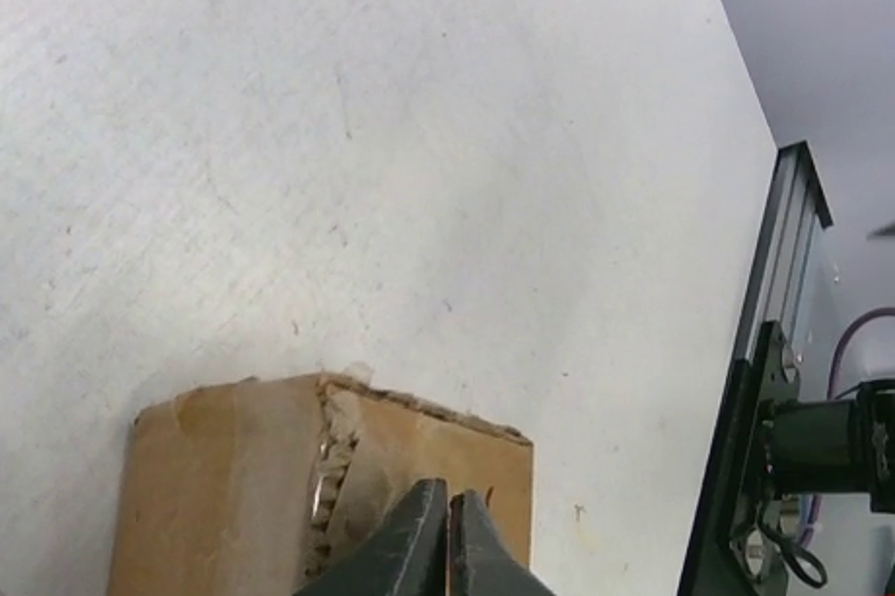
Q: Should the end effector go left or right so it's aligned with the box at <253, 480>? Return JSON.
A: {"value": "left"}
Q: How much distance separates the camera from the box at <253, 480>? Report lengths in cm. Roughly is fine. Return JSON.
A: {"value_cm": 16}
